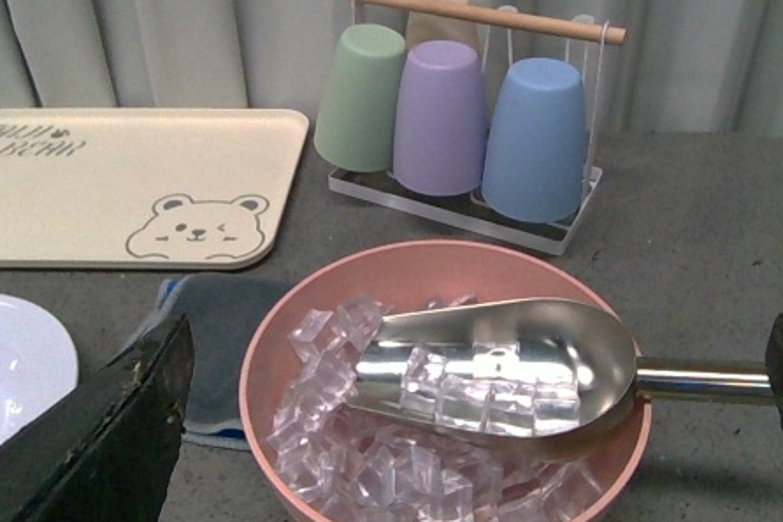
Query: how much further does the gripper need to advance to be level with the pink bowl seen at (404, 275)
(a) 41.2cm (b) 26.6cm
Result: b
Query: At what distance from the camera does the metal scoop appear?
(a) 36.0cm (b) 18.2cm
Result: a
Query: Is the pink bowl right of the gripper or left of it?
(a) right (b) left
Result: b
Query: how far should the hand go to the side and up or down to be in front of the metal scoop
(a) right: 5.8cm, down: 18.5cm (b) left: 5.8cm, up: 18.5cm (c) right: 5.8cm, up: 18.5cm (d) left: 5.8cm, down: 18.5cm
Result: a
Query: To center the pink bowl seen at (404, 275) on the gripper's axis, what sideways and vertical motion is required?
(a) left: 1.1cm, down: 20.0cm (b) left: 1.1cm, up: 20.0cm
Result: a
